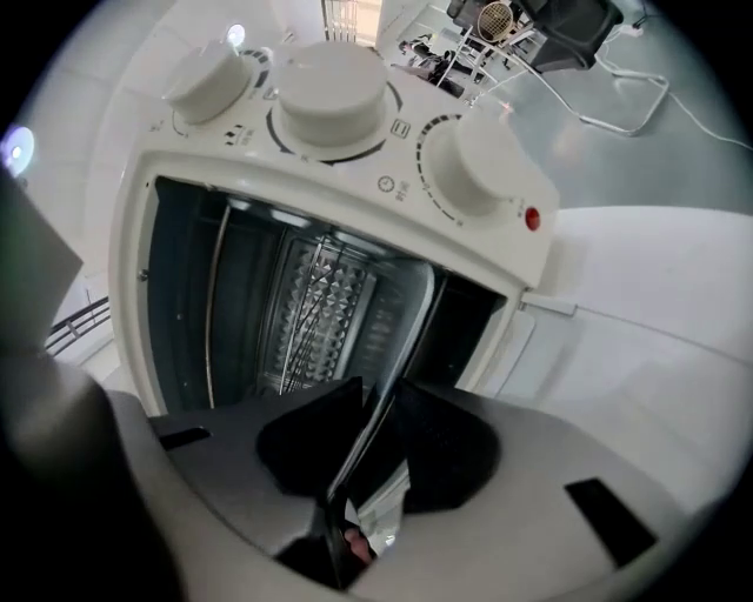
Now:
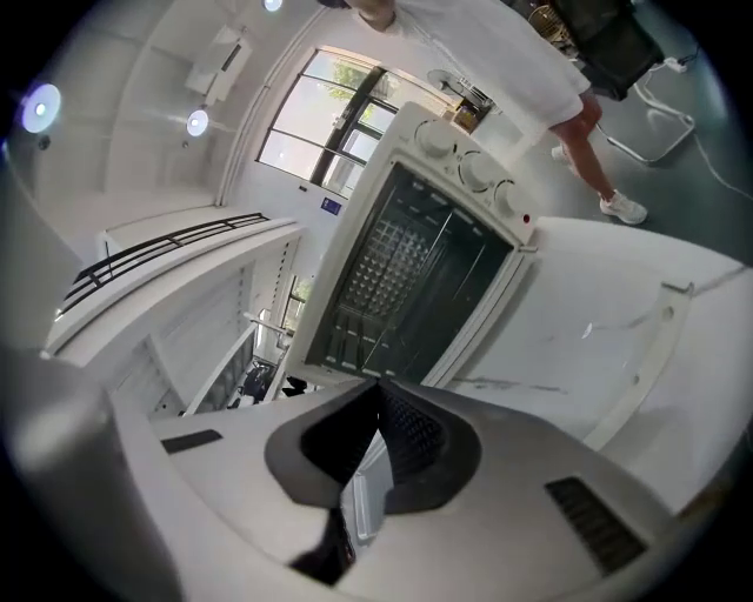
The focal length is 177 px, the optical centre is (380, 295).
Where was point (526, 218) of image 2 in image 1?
[532, 216]
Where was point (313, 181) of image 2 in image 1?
hidden
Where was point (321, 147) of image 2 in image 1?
hidden
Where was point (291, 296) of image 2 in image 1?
hidden
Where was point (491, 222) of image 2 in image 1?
[426, 248]
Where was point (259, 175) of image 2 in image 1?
hidden
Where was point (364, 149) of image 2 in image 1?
hidden
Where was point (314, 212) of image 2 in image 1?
hidden
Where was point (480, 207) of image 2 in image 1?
[371, 207]
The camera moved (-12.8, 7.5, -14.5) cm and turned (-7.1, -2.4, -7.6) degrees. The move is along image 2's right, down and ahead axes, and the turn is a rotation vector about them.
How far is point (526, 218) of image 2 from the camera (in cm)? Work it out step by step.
In image 1: (532, 216)
Lens distortion: too large to triangulate
Depth by eye ≈ 20.9 cm
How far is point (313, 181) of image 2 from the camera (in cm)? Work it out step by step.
In image 1: hidden, so can't triangulate
Depth by eye ≈ 367.5 cm
